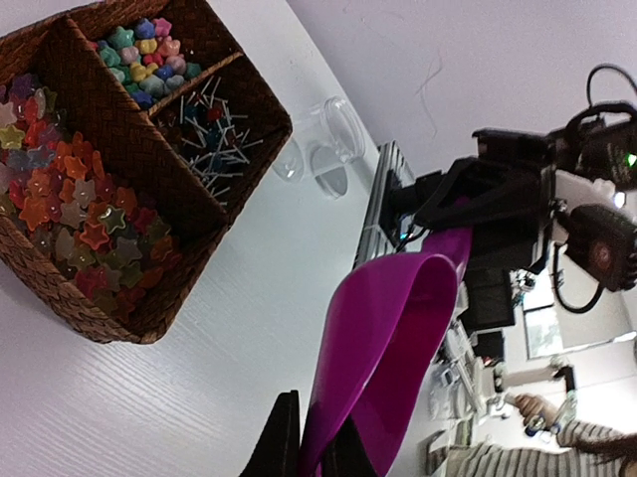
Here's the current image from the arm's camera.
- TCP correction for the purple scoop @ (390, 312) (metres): 0.023 to the right, 0.028 up
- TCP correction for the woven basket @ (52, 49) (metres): 0.176 to the left, 0.132 up
